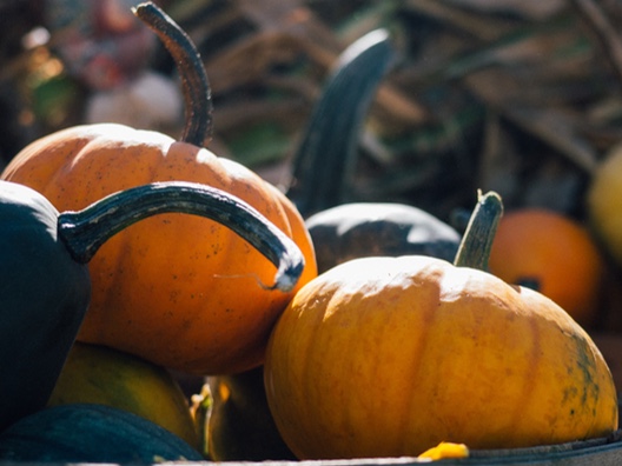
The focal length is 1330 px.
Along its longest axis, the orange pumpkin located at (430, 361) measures 15.3 centimeters.
